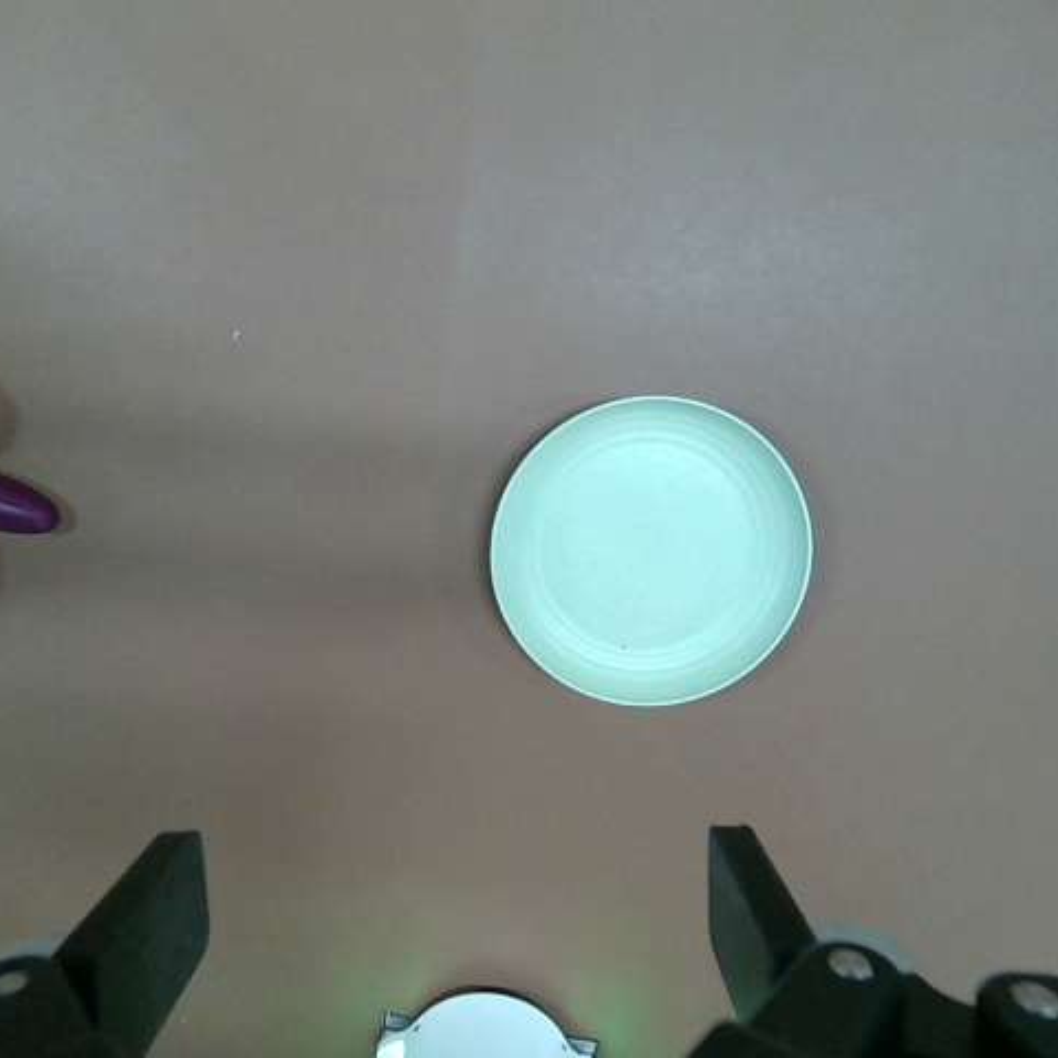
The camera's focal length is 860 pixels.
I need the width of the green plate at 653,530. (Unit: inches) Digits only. 8.9
